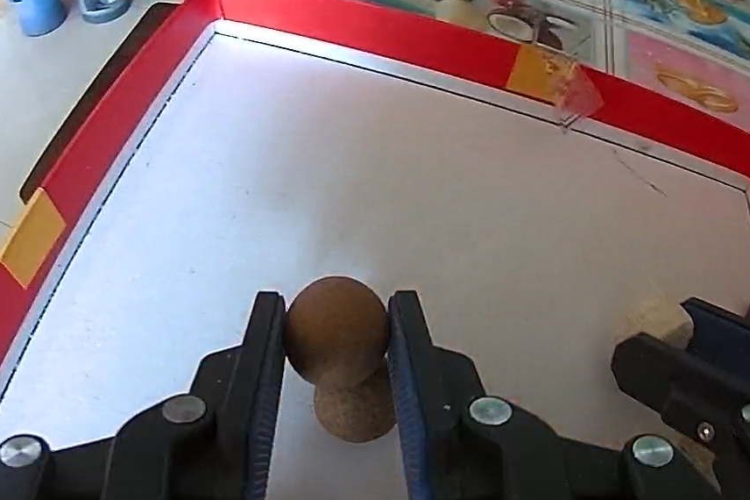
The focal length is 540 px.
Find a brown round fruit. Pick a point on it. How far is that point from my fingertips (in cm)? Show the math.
Where the fingertips would meet: at (332, 315), depth ≈ 13.1 cm
Brown round fruit: at (336, 325), depth ≈ 11.0 cm
Forward = object depth - fingertip depth = 11.0 - 13.1 = -2.1 cm
Right of the fingertips ≈ 0.1 cm
Down from the fingertips ≈ -0.3 cm
Total distance = sqrt(forward^2 + right^2 + down^2) = sqrt((-2.1)^2 + 0.1^2 + (-0.3)^2) = 2.1 cm
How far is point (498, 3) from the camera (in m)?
0.26
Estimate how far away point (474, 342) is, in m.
0.15
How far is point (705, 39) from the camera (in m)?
0.27
